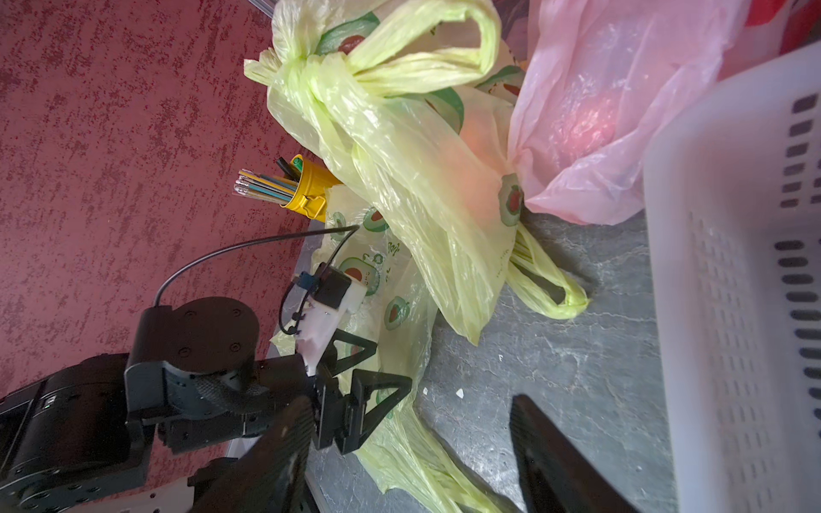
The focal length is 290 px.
Is 300 millimeters more than the distance from the fingertips to the avocado bag @ (389, 105)? Yes or no?
yes

Relative to the gripper, how far over to the left or right is the yellow pencil cup (millimeters)?
167 millimeters left

How far forward, along the gripper's axis, is the yellow pencil cup from the tips of the jaws (millimeters)?
approximately 409 millimeters

